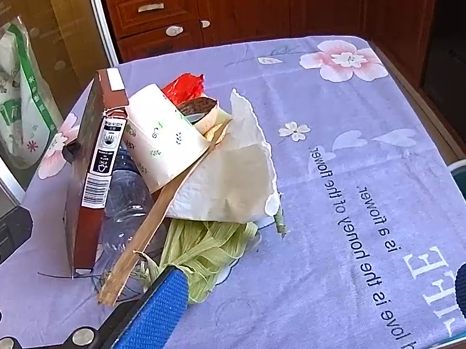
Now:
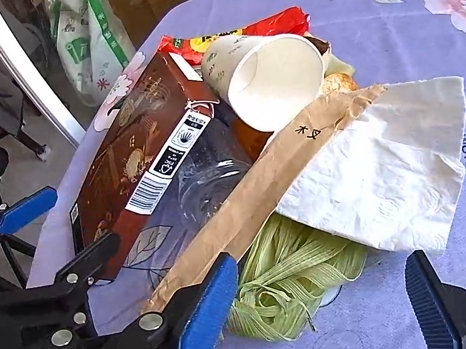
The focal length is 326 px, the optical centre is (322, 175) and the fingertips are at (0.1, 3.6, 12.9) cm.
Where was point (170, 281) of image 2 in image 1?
[109, 281]
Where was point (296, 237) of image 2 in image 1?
[198, 234]
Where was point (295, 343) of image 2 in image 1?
[202, 313]
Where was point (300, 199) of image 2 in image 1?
[191, 204]
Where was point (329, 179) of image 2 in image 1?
[206, 186]
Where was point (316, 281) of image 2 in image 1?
[211, 259]
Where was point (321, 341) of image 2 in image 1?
[220, 309]
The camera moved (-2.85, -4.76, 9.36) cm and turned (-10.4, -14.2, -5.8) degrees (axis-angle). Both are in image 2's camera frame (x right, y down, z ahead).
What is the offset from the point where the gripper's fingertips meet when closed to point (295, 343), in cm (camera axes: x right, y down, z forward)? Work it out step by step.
In image 1: (202, 313)
Lens distortion: large, but it mostly cancels out here
Corrected for the turn = (202, 313) rotated by (10.4, 14.2, 5.8) degrees = (283, 234)
Shift in y = 234 - 343 = -109 px
Pixels from centre = 234 - 175 = 59 px
Depth = (focal length * move down - pixels from centre * move ahead) / shift = (326 * (-4.76) - 59 * 9.36) / (-109) = (-1551.76 - 552.24) / (-109) = -2104 / (-109) = 19.3 cm
Right of the camera: about -1.7 cm
Down from the camera: about 11.0 cm
Offset = (right, down, depth) - fingertips = (-1.7, 11.0, 19.3) - (0.1, 3.6, 12.9) = (-1.8, 7.4, 6.4) cm
Would the fingertips close on that exact spot? no
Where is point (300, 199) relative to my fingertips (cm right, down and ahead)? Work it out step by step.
In image 1: (191, 204)
Lens distortion: small
Corrected for the turn = (191, 204) rotated by (10.4, 14.2, 5.8) degrees = (279, 136)
Shift in y = 136 - 199 = -63 px
Pixels from centre = 136 - 175 = -39 px
Depth = (focal length * move down - pixels from centre * move ahead) / shift = (326 * (-4.76) - (-39) * 9.36) / (-63) = (-1551.76 - (-365.04)) / (-63) = -1186.72 / (-63) = 18.8 cm
Right of the camera = (x - centre x) * depth / focal length = (300 - 322) * 18.8 / 326 = -1.3 cm
Down from the camera = (y - centre y) * depth / focal length = (199 - 175) * 18.8 / 326 = 1.4 cm
Offset = (right, down, depth) - fingertips = (-1.3, 1.4, 18.8) - (0.1, 3.6, 12.9) = (-1.4, -2.2, 5.9) cm
Would the fingertips close on that exact spot? no
